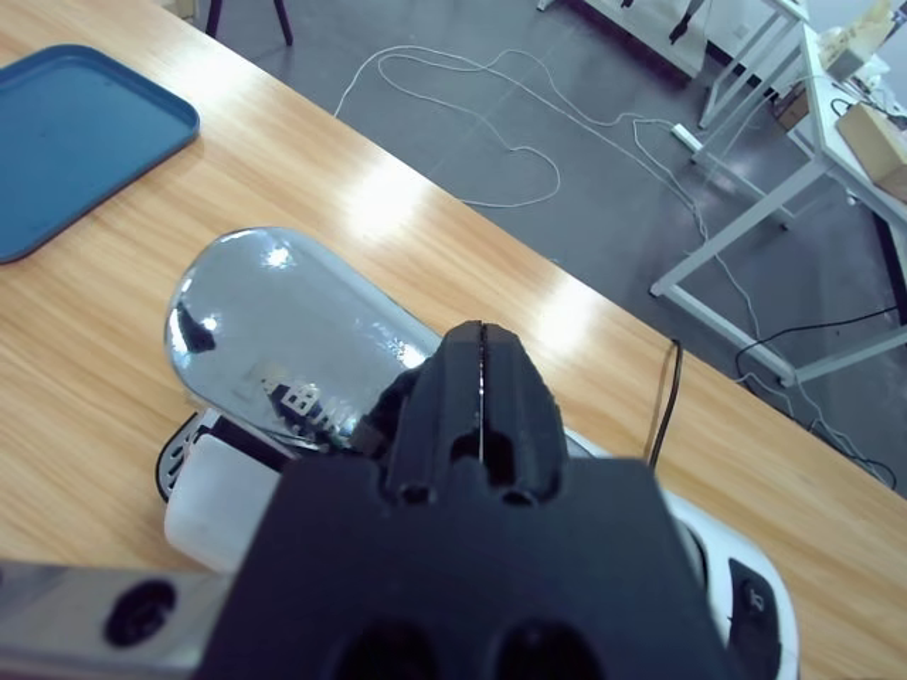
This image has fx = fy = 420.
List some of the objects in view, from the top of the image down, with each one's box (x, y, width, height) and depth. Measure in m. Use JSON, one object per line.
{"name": "white metal table", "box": [650, 26, 257, 361], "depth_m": 1.107}
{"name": "blue tray", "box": [0, 45, 200, 217], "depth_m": 0.364}
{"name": "cardboard box", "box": [777, 86, 32, 44], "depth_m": 3.059}
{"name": "cardboard box", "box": [836, 103, 71, 100], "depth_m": 1.087}

